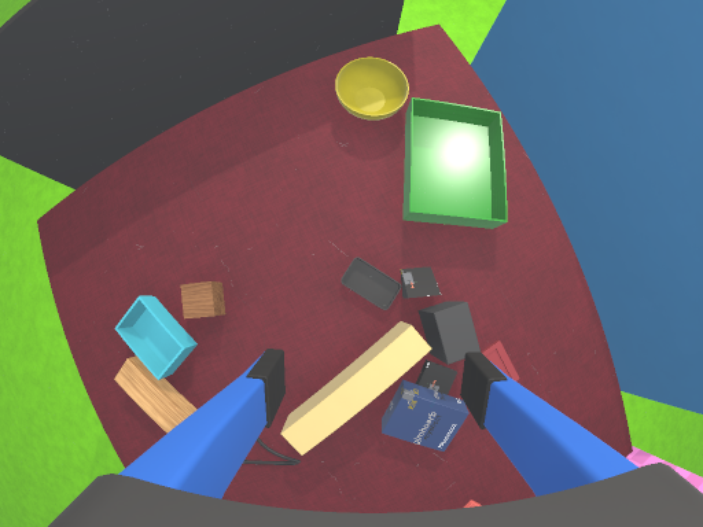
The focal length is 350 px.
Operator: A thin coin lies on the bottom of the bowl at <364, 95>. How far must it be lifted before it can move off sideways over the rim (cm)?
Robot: 4.3
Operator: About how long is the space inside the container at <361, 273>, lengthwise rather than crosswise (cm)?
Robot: 7.4
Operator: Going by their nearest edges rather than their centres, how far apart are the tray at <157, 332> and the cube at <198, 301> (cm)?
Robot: 2.9
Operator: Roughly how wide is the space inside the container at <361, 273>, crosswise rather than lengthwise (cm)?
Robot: 4.0
